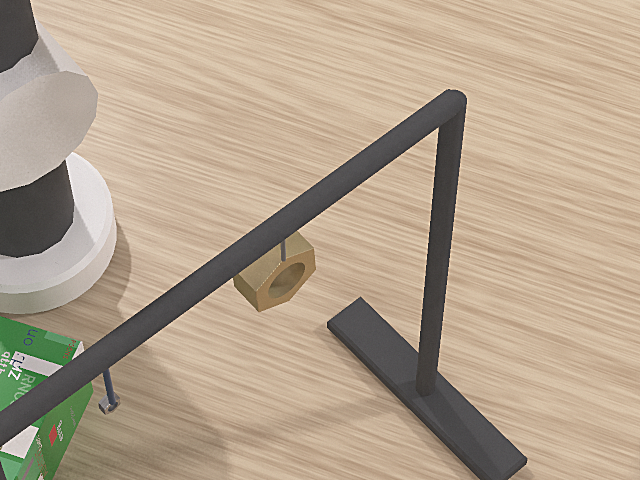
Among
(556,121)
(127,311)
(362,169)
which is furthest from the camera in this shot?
(556,121)

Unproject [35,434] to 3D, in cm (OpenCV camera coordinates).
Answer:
(-17.3, 11.8, 110.9)

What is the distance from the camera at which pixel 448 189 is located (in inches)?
38.77

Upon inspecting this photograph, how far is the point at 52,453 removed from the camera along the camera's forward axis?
1.152 meters

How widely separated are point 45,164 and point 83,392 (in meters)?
0.157

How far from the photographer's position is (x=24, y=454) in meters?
1.102

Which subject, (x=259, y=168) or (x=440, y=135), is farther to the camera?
(x=259, y=168)

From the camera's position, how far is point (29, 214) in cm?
117.8

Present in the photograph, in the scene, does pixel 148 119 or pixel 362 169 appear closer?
pixel 362 169

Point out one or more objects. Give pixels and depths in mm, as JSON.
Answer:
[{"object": "nut", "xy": [276, 274], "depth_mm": 920}]

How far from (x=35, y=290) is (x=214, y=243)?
0.132m

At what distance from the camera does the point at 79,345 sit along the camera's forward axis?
114.3cm

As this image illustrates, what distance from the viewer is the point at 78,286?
1228 mm

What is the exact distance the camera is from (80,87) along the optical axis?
1.089 metres

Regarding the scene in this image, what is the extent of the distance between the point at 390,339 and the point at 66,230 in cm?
22.9

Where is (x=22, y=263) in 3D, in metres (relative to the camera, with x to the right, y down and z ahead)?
(-0.198, 0.016, 1.215)

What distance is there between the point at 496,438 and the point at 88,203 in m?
0.318

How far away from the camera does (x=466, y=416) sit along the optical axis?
46.41 inches
